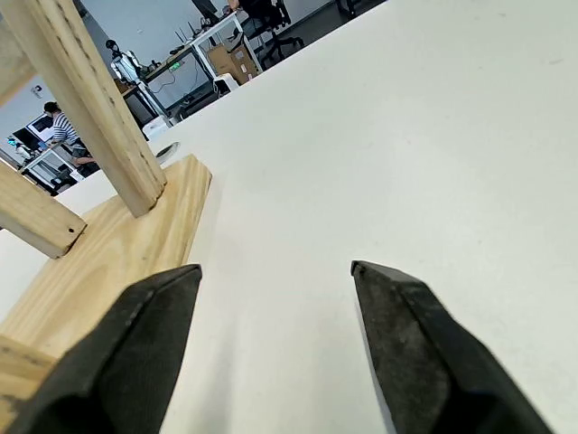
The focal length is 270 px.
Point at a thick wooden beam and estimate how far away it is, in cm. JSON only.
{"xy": [49, 29], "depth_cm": 16.5}
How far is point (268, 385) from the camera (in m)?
0.10
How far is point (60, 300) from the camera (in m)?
0.21
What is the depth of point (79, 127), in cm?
19.7
